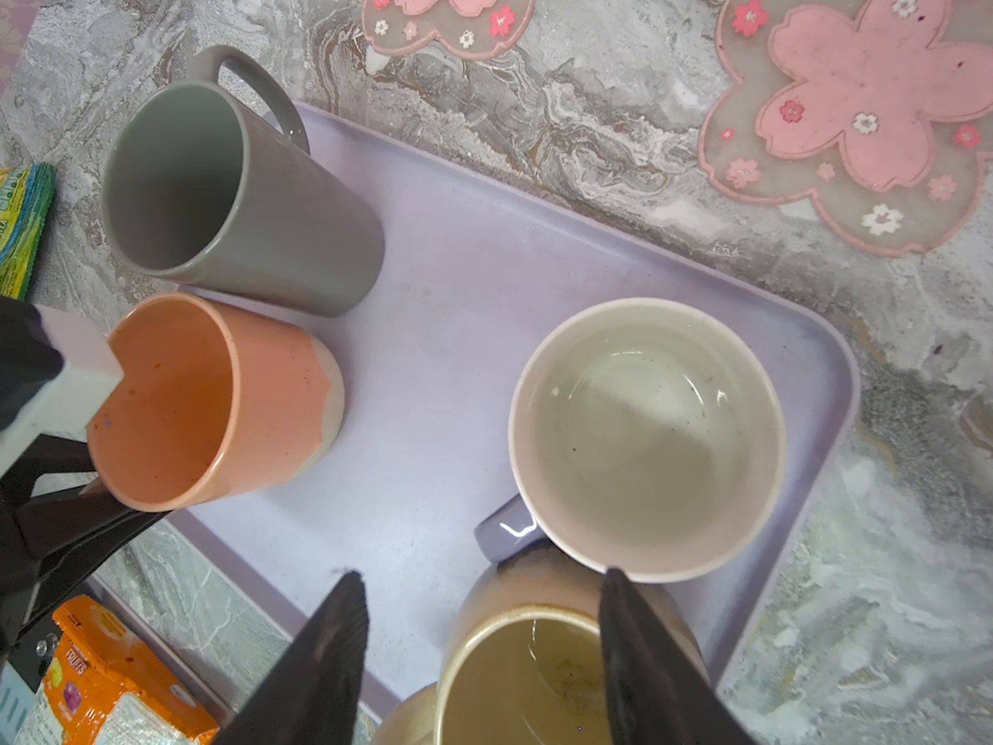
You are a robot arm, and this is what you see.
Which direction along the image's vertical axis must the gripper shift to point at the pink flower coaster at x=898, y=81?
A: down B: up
B
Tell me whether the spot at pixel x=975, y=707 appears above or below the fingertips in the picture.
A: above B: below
B
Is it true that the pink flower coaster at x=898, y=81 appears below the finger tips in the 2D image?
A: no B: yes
A
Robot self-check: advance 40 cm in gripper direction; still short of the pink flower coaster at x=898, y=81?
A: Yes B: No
B
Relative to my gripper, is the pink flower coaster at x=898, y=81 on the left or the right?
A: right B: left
A
